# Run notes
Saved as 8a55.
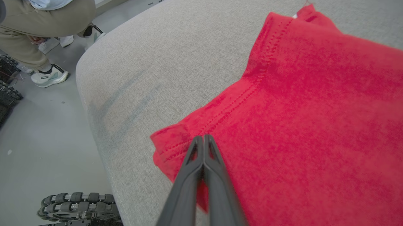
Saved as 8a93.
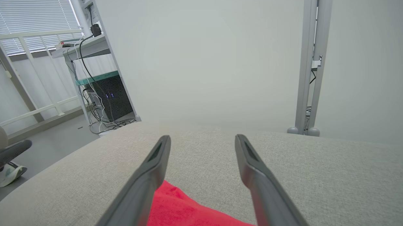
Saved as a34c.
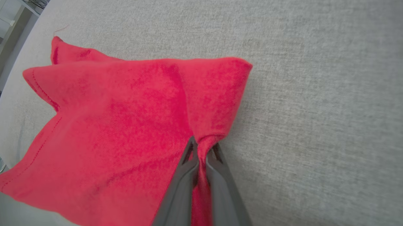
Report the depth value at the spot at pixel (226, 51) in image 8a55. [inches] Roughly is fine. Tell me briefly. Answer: 8 inches.
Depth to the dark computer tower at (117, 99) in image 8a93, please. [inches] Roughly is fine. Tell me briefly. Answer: Roughly 58 inches from the viewpoint.
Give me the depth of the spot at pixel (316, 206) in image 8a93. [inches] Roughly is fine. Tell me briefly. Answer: About 8 inches.
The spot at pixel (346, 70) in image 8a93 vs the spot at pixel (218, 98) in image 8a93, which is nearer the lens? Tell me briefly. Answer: the spot at pixel (346, 70) in image 8a93
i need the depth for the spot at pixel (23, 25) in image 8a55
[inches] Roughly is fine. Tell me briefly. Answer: 30 inches from the camera.
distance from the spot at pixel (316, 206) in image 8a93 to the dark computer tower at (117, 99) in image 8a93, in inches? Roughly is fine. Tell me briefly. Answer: About 63 inches.
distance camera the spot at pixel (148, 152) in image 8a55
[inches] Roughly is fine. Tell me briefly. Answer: The spot at pixel (148, 152) in image 8a55 sits about 6 inches away.
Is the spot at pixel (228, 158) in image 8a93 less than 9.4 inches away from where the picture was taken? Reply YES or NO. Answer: NO
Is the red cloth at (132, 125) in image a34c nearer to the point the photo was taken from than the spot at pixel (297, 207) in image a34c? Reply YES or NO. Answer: NO
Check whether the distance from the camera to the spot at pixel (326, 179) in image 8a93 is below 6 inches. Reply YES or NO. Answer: NO
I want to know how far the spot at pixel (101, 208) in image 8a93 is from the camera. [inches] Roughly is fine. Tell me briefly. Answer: 10 inches, roughly.
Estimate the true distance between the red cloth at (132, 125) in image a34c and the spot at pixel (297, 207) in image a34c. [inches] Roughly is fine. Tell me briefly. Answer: My estimate is 5 inches.
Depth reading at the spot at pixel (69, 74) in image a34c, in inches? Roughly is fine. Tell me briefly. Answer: Looks like 5 inches.
